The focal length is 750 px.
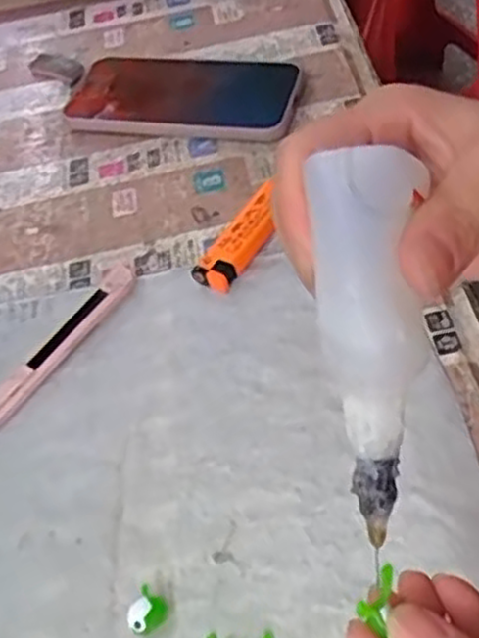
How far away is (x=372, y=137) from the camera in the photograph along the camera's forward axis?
211 mm

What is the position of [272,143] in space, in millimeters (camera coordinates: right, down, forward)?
(23, -117, 498)

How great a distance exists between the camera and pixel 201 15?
0.614 m

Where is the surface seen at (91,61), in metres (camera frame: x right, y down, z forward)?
(-0.114, -0.200, 0.591)

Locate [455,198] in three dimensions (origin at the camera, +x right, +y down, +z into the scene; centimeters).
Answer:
(5.6, -3.1, 18.9)

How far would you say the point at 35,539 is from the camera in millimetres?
351

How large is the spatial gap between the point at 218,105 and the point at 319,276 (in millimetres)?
363

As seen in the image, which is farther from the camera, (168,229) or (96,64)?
(96,64)

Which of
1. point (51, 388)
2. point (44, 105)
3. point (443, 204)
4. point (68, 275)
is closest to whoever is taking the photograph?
point (443, 204)

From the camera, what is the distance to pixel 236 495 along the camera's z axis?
34.2 centimetres

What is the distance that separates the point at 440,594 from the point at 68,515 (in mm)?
202

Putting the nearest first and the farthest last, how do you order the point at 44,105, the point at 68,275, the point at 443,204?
1. the point at 443,204
2. the point at 68,275
3. the point at 44,105

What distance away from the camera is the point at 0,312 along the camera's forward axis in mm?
447

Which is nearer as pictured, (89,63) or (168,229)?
(168,229)

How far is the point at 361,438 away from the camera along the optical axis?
0.191 meters

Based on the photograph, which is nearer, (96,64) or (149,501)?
(149,501)

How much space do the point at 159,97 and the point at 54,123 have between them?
7.9 cm

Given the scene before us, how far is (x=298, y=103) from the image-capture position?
514 millimetres

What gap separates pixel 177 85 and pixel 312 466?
321 millimetres

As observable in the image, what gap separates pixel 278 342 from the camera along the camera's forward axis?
0.394 m

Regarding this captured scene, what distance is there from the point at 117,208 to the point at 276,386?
179 mm

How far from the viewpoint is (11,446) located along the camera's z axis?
38.7 cm

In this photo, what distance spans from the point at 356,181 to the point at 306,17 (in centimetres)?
45.6
